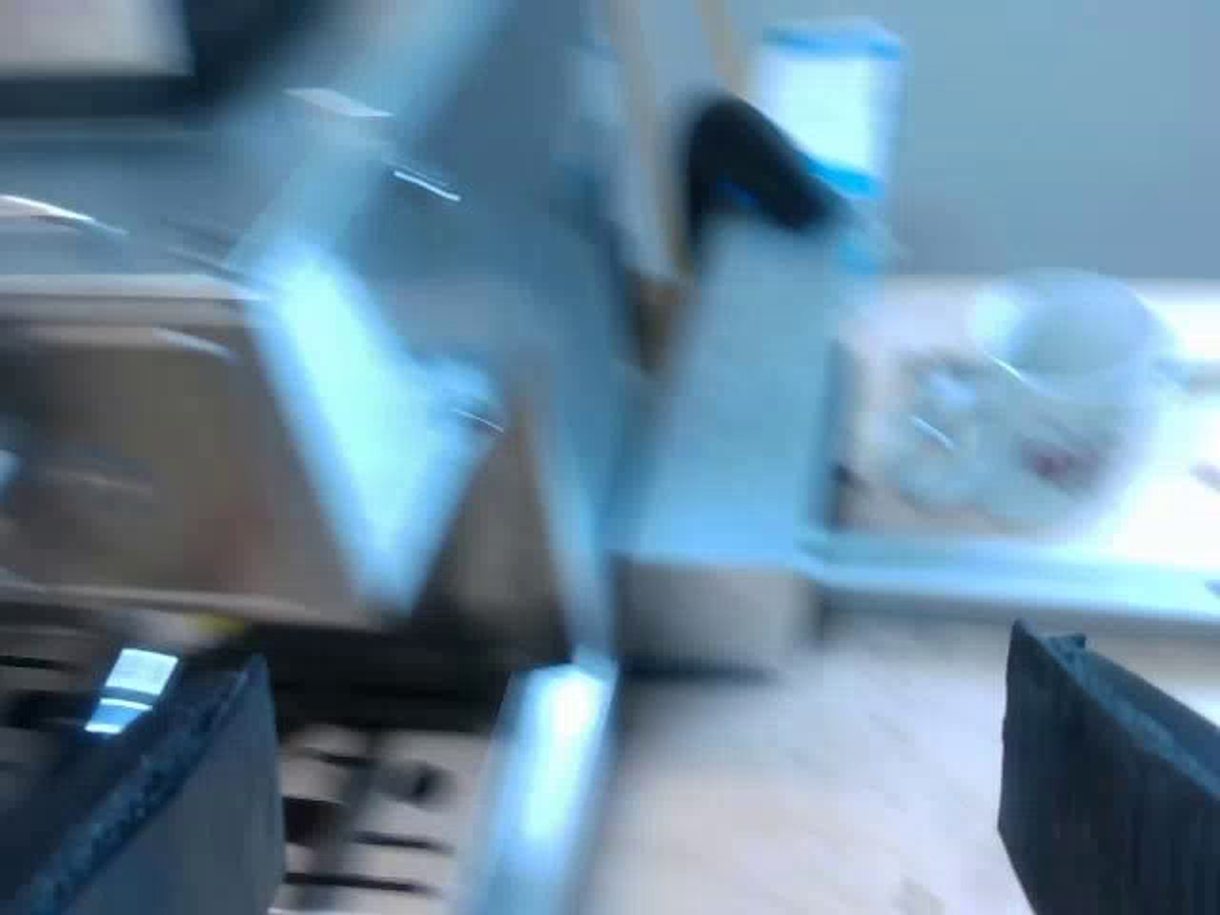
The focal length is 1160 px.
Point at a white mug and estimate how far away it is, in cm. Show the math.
Location: (1036, 429)
Edge pixels: (974, 504), (1115, 282)
Span in pixels = sqrt((1115 - 974)^2 + (504 - 282)^2) = 263 px
Real span ≈ 11.7 cm
Depth = focal length * real span / span in pixels = 1160 * 11.7 / 263 = 51.6 cm
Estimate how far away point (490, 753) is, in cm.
43.7
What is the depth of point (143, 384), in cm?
22.9
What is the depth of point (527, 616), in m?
0.442
